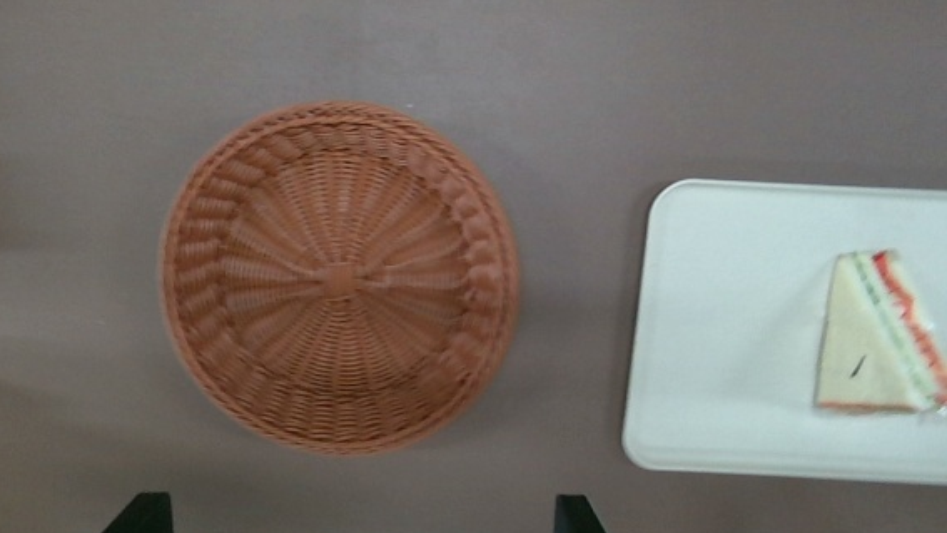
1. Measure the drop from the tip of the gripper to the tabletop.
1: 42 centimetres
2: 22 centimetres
1
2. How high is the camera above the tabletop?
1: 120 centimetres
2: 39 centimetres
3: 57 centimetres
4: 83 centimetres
3
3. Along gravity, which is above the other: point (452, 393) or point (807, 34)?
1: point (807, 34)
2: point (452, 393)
2
